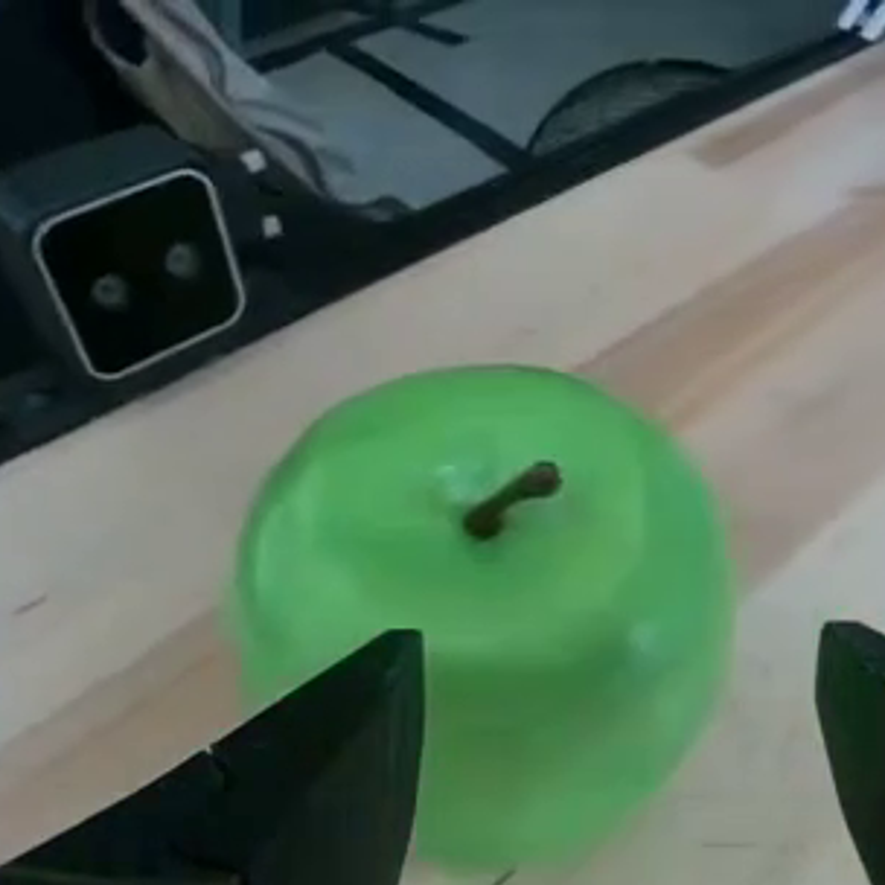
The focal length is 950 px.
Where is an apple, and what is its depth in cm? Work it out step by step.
Location: (487, 513)
Endpoints: (316, 426), (674, 767)
Span in pixels = √((674 − 316)² + (767 − 426)²) = 494 px
True span ≈ 7.2 cm
Distance from the camera = focal length × true span / span in pixels = 950 × 7.2 / 494 = 13.8 cm
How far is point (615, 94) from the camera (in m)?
0.95
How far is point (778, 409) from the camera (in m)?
0.25
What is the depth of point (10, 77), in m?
0.51
